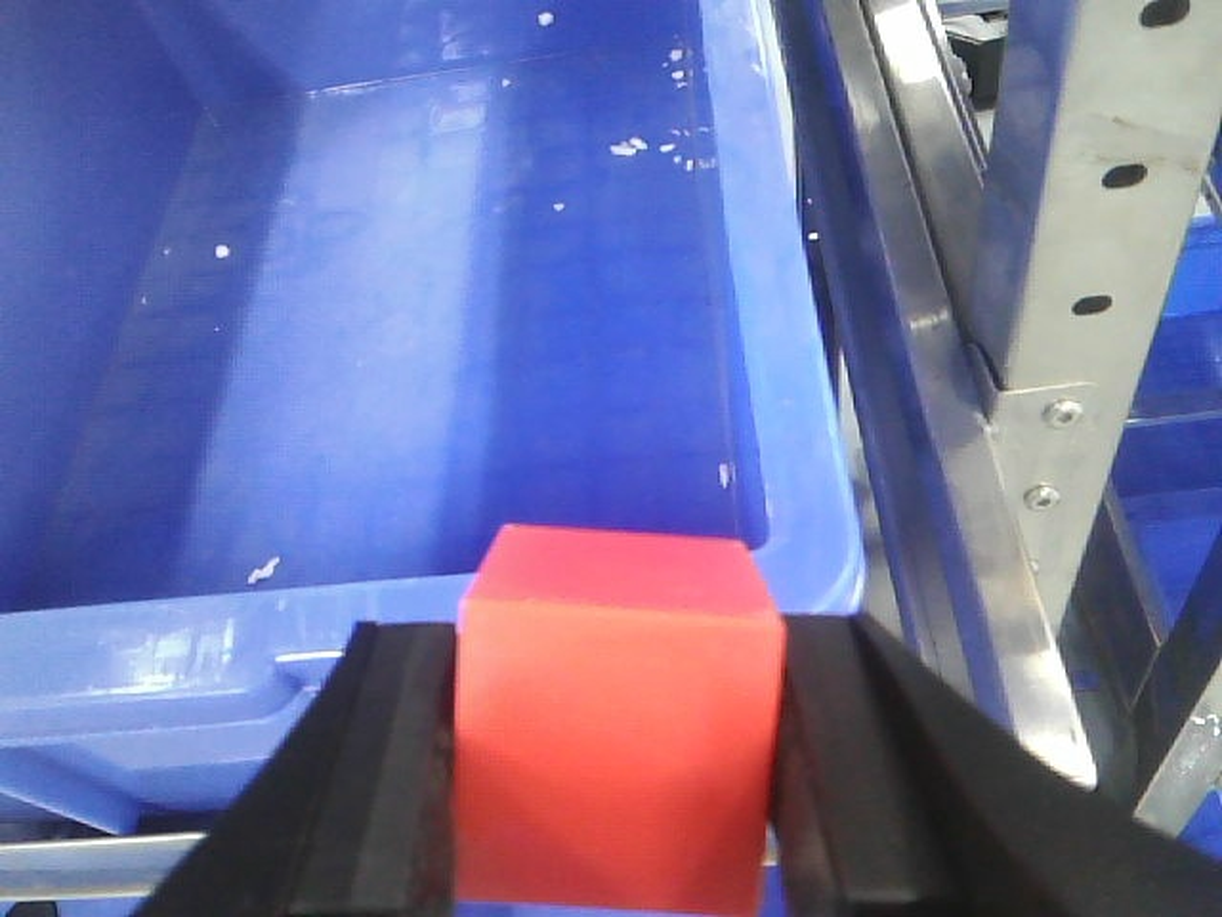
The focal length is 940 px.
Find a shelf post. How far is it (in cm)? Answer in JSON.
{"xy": [1091, 228], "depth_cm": 29.5}
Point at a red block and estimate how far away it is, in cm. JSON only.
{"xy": [615, 736], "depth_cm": 9.5}
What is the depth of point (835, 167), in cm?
55.9
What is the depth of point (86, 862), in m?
0.322
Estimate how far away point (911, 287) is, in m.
0.414
